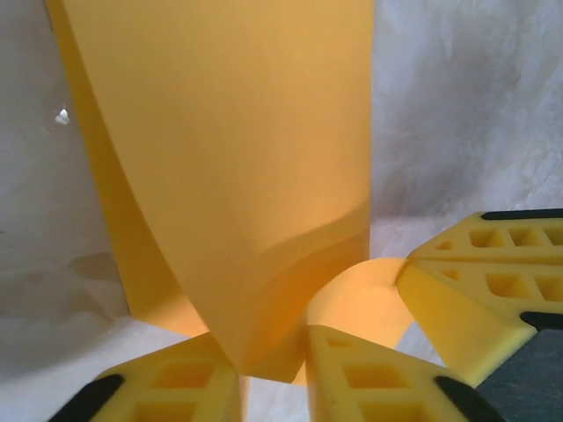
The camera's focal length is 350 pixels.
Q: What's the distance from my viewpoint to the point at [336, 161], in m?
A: 0.118 m
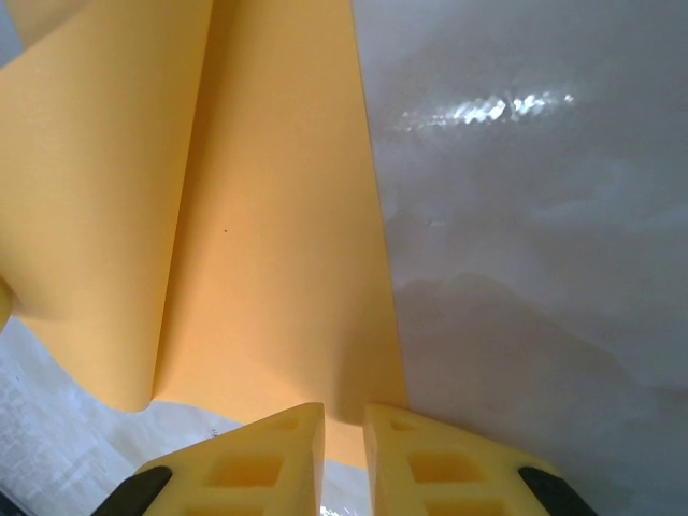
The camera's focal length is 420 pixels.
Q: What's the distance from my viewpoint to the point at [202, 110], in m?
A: 0.081 m
